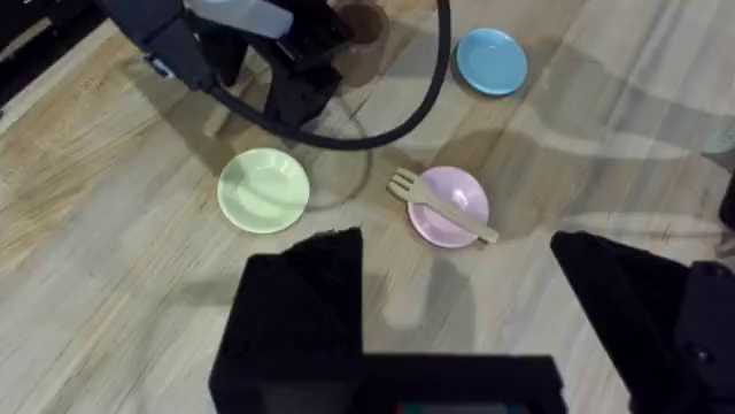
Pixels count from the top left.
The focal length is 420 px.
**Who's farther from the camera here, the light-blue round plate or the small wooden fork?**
The light-blue round plate is further.

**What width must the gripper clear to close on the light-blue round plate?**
79 mm wide.

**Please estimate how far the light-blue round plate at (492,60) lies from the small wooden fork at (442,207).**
The distance is about 184 mm.

